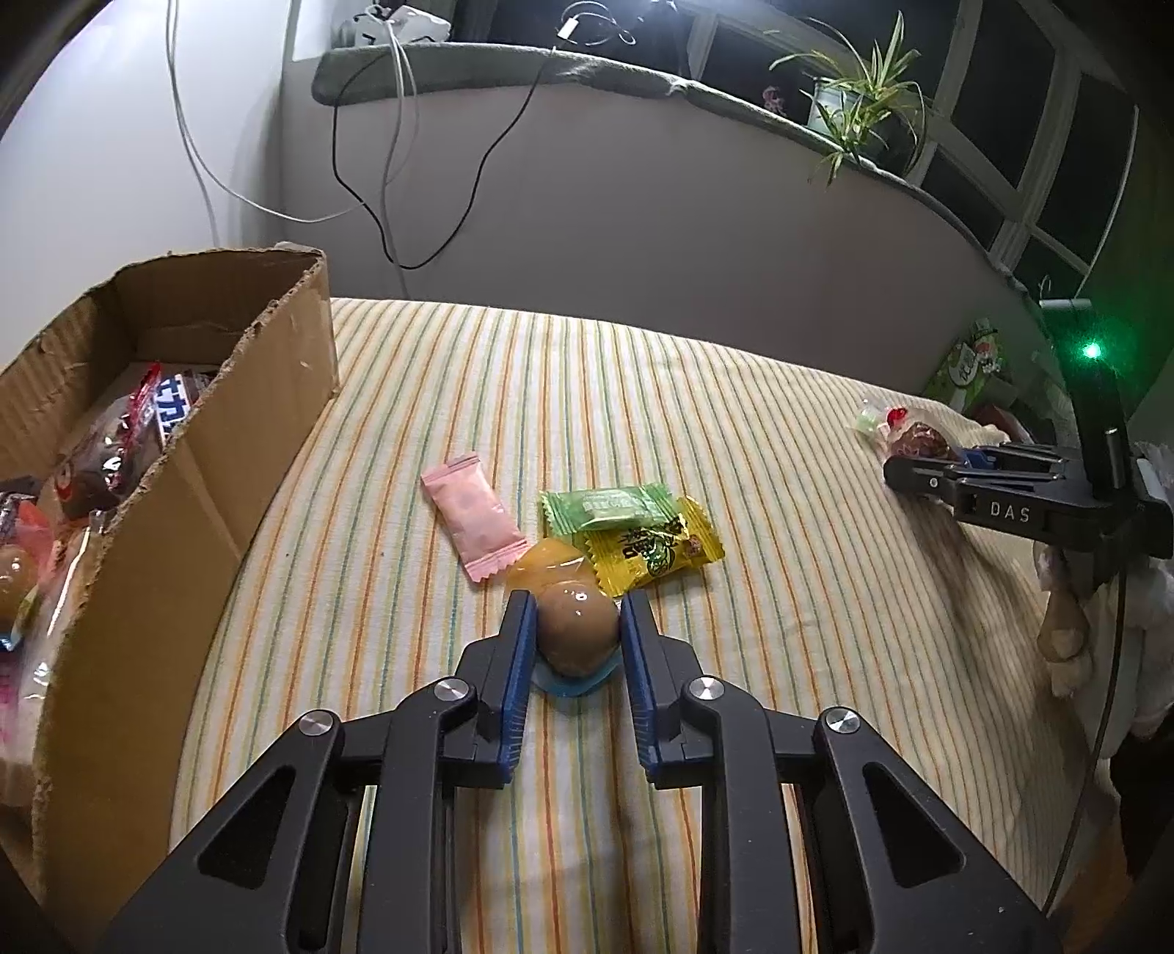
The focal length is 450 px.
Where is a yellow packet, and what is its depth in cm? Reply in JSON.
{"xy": [629, 558], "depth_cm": 14.9}
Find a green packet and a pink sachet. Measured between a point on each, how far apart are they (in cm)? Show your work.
Green packet: at (601, 508), depth ≈ 15.8 cm
Pink sachet: at (486, 538), depth ≈ 14.6 cm
Difference across the image ≈ 3.9 cm
Depth difference = 15.8 - 14.6 = 1.2 cm
Straight-line distance = √(difference across the image² + depth difference²) = √(3.9² + 1.2²) = 4.1 cm
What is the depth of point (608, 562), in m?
0.147
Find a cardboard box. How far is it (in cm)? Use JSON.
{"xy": [246, 312], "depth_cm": 15.6}
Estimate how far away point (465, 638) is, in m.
0.125
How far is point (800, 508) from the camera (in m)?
0.191
